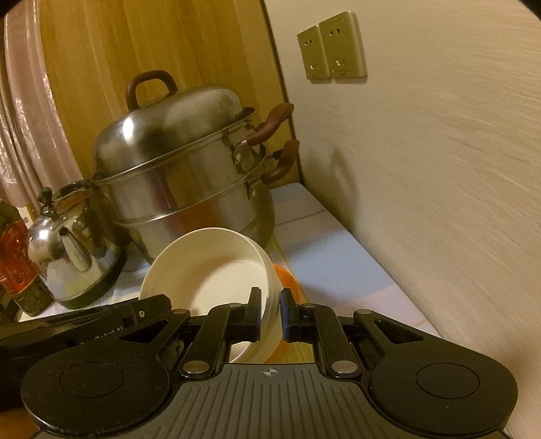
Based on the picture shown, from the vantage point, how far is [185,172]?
0.290 meters

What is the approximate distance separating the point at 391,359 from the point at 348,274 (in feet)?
1.010

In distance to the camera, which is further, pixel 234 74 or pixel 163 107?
pixel 234 74

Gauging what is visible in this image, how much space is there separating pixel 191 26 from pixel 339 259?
548 mm

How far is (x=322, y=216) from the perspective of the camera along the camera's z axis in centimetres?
48.3

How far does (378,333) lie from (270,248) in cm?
37.2

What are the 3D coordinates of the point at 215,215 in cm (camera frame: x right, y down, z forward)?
(-7.1, -2.3, 33.2)

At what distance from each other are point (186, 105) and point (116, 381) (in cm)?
30.2

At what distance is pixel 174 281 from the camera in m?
0.192

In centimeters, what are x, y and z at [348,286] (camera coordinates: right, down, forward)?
(11.1, 7.6, 33.2)

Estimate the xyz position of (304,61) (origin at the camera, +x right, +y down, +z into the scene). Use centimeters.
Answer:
(6.0, -29.1, 35.6)

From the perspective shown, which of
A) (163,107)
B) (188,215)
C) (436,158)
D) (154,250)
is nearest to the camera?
(436,158)

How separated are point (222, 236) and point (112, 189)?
228 mm

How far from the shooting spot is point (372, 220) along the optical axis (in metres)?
0.359

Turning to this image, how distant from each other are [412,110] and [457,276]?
0.172m

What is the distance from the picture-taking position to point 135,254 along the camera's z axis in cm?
53.0

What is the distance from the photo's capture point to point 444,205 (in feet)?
0.657

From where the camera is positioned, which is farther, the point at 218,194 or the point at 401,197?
the point at 218,194

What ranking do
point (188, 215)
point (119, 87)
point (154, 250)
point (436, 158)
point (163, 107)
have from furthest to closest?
point (119, 87)
point (154, 250)
point (188, 215)
point (163, 107)
point (436, 158)

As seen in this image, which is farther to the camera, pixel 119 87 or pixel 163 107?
pixel 119 87

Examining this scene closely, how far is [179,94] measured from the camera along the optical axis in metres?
0.272

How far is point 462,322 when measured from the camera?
0.200 m

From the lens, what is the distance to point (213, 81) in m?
0.459
